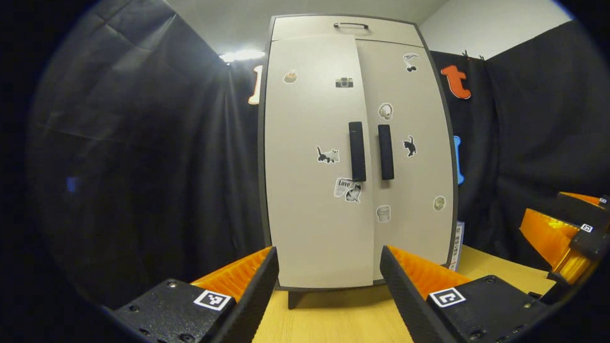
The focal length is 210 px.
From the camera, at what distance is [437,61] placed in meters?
0.620

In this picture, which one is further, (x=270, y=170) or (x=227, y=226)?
(x=227, y=226)

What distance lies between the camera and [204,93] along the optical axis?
2.422 ft

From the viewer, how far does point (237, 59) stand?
91.5 cm

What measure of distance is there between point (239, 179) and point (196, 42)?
0.711 meters

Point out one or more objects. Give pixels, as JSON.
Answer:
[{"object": "wooden table", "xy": [327, 329]}, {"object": "shoe cabinet", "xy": [358, 152]}]

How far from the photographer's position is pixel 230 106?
0.883 meters

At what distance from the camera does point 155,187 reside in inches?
19.52

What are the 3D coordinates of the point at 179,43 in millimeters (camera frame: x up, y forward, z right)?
(500, 478, -474)

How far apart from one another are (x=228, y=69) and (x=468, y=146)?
120.6 centimetres

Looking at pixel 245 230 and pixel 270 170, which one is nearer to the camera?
pixel 270 170

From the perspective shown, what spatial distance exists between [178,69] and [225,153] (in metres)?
0.472

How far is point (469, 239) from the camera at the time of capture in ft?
1.994

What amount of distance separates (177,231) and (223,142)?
491 mm

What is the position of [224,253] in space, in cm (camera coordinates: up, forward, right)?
(-42.4, 80.3, -37.4)

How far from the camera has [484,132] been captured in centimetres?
55.7

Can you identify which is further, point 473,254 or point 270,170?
point 473,254

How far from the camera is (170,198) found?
56.6 centimetres
